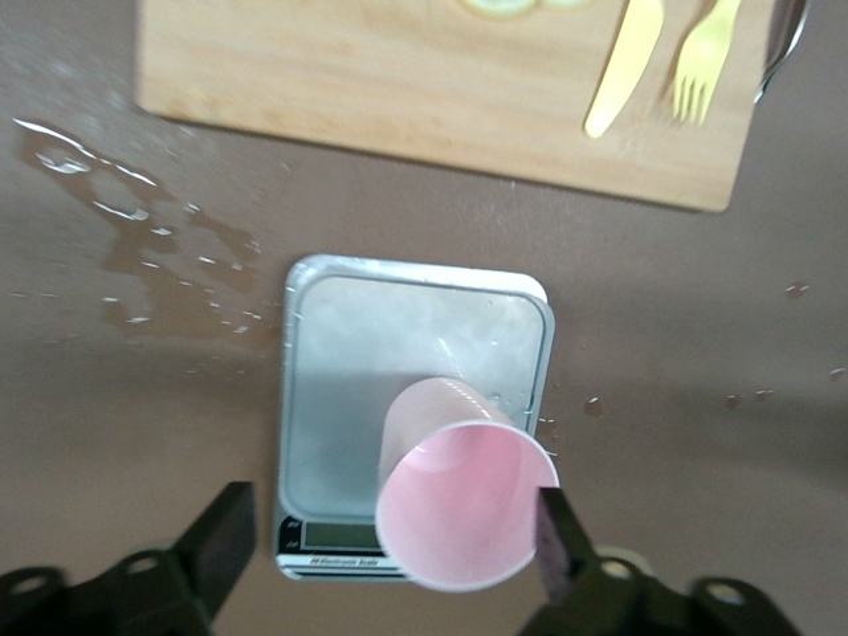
Measured at the fingertips, my distance to the pink cup at column 464, row 473 is 12.5 centimetres.
